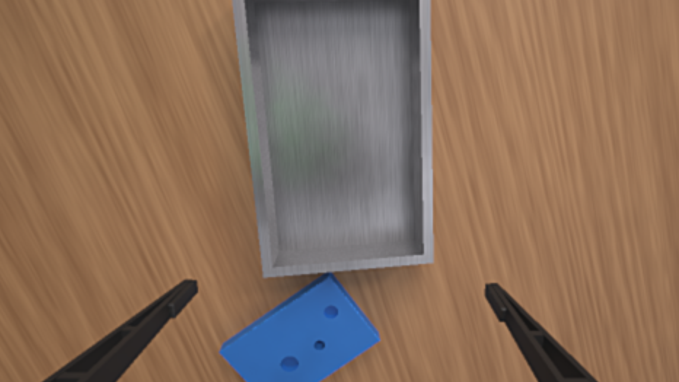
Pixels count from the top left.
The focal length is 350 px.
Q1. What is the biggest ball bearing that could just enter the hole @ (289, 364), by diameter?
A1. 1cm

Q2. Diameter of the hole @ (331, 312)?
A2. 1cm

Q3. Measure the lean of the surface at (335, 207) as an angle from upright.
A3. 90°

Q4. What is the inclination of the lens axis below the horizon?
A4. 78°

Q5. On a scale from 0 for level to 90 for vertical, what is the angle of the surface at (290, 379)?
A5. 0°

